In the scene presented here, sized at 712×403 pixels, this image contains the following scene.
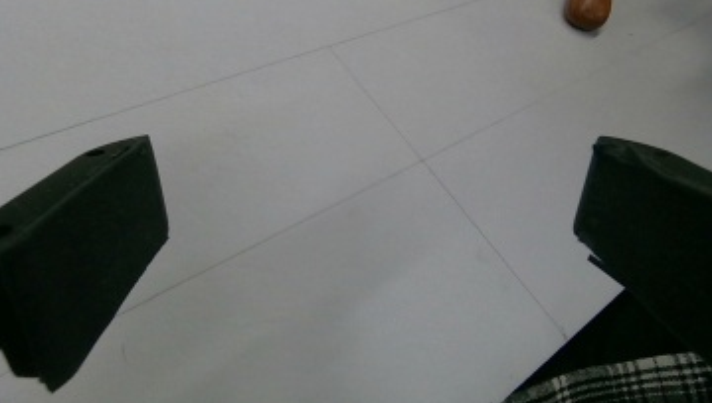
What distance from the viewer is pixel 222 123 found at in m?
0.213

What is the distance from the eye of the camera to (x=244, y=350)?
16.5 centimetres

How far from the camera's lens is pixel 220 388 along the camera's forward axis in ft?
0.514

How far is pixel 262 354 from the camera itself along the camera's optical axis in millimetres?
166

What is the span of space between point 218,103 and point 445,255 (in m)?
0.138

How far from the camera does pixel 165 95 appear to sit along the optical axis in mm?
214

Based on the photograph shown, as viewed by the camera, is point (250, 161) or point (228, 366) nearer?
point (228, 366)

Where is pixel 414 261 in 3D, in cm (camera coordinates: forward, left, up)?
(20.0, -2.7, -2.8)

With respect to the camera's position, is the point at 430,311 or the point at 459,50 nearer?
the point at 430,311

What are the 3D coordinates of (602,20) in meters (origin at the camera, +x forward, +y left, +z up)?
(0.313, -0.178, 0.131)

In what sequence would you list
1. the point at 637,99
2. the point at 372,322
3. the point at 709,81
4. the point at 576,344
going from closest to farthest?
the point at 372,322 < the point at 576,344 < the point at 637,99 < the point at 709,81

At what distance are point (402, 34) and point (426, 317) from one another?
18.1 centimetres

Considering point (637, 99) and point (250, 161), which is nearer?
point (250, 161)

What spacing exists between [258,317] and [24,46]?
0.604 feet

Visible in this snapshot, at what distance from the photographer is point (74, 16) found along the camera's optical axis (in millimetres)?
225

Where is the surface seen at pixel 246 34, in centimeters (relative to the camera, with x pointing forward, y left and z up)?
(24.7, 6.5, 9.8)

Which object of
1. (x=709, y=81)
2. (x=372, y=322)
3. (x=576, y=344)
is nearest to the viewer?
(x=372, y=322)

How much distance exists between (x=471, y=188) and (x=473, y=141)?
32mm

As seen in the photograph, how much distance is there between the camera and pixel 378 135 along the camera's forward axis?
232 mm

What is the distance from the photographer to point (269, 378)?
0.162m

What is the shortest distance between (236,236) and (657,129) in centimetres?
27.6

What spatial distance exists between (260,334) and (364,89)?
146 millimetres

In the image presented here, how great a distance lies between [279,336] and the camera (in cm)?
17.0
